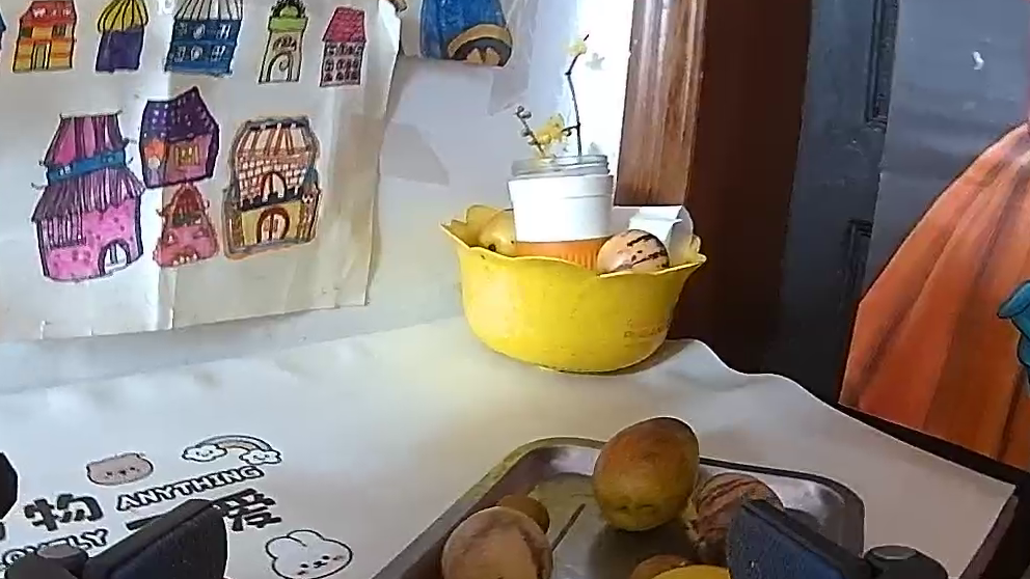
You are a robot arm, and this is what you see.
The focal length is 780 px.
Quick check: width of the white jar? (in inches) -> 3.0 inches
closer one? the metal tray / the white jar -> The metal tray
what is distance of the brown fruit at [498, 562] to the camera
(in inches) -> 12.1 inches
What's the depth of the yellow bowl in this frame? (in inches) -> 21.9 inches
